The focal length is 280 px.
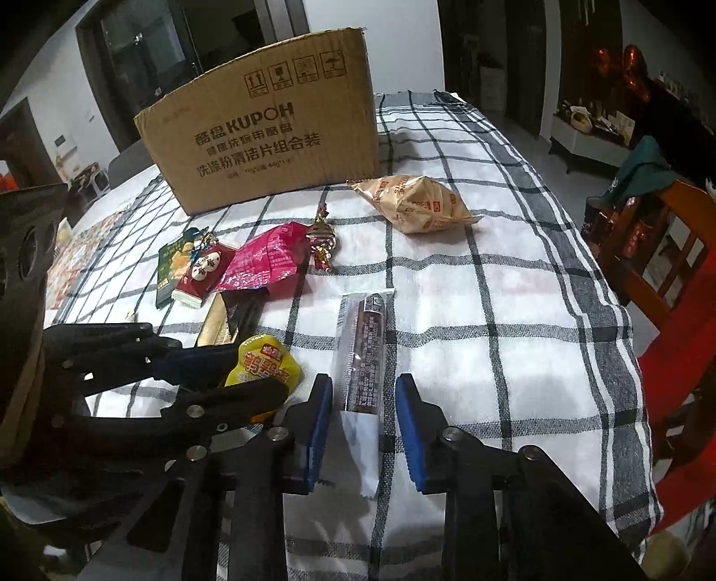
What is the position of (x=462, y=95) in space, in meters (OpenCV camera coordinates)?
(1.174, -2.488, 2.367)

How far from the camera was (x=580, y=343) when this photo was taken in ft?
0.400

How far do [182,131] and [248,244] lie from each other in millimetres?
156

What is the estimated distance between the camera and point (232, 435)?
0.126 metres

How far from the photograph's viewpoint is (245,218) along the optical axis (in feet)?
0.804

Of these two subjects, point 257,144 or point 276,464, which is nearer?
point 276,464

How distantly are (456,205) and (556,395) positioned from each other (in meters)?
0.133

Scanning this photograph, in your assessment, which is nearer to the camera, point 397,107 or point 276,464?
point 276,464

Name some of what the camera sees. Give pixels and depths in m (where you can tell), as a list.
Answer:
- box [269,134]: 0.200 m
- long clear-wrapped dark stick [369,353]

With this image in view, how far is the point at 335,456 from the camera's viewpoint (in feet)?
0.363

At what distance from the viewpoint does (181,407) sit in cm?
8.6

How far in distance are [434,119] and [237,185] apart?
0.315m

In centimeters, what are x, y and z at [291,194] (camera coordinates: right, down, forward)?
(-7.0, -11.3, 25.4)

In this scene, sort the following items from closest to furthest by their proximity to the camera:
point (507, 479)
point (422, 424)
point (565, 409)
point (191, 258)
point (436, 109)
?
1. point (507, 479)
2. point (422, 424)
3. point (565, 409)
4. point (191, 258)
5. point (436, 109)

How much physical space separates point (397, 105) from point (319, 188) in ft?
1.143

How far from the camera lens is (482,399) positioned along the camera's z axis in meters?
0.119

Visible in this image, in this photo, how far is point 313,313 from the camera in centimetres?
16.5

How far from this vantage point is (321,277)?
0.181 meters
